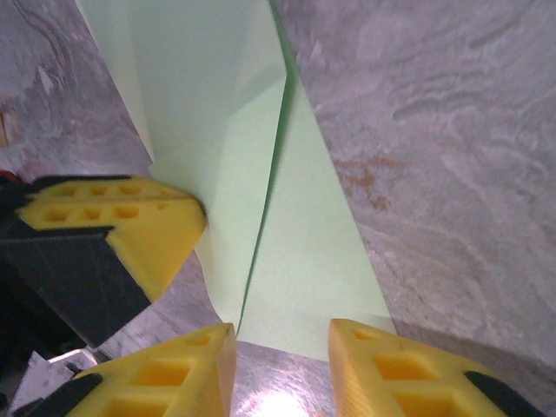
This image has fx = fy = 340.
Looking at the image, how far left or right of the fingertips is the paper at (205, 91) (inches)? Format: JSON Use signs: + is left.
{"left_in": 1.0}

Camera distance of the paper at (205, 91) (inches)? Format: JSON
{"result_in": 4.6}

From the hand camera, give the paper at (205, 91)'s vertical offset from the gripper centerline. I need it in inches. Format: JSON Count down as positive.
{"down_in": -2.3}

